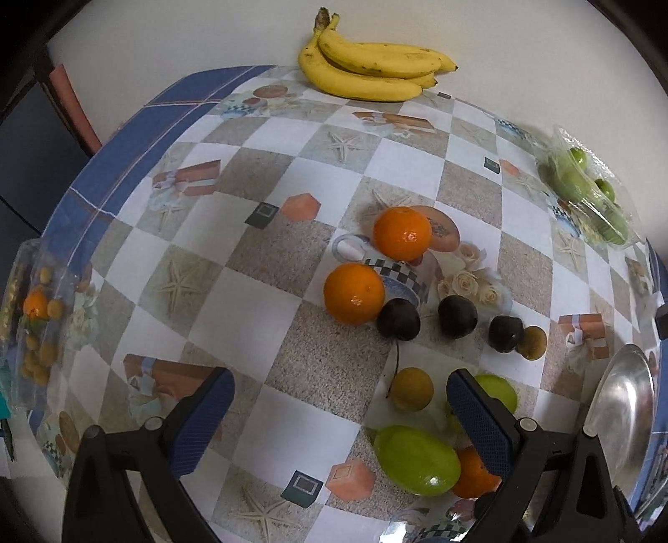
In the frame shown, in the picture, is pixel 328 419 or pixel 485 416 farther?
pixel 328 419

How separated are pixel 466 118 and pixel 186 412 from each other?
1.340 ft

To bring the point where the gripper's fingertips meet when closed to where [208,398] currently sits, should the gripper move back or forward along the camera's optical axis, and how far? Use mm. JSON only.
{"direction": "back", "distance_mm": 49}

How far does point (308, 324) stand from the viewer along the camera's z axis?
0.545ft

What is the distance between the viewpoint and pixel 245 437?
0.456ft

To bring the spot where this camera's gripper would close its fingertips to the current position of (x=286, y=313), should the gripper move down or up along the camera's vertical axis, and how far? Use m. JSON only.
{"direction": "up", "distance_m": 0.021}

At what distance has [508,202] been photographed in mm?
203

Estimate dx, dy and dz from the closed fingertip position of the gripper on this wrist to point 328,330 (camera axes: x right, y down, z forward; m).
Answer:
(-0.006, -0.011, 0.035)

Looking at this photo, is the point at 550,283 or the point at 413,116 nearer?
the point at 550,283

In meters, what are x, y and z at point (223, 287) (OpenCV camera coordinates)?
(-0.084, -0.004, 0.174)

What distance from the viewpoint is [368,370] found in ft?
0.514

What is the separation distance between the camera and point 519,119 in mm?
260

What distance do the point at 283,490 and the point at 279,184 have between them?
23.6 cm

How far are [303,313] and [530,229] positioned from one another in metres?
0.224

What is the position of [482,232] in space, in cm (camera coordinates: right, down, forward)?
(12.3, -5.2, 19.1)

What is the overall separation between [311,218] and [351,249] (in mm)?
42

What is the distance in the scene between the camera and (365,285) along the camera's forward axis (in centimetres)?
14.4

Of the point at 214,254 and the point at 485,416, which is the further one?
the point at 214,254

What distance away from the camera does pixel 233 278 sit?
17.6 centimetres

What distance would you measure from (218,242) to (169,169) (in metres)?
0.142

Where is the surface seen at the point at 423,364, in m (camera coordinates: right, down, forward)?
(0.055, 0.046, 0.158)

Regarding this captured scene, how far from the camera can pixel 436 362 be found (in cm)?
15.8

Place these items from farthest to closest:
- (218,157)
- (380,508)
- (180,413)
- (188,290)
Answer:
(218,157), (188,290), (380,508), (180,413)

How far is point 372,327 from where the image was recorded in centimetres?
16.6

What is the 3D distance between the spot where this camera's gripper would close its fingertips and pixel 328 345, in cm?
3.2

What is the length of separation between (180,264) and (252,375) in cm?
11.0

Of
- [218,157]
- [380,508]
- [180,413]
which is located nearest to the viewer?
[180,413]
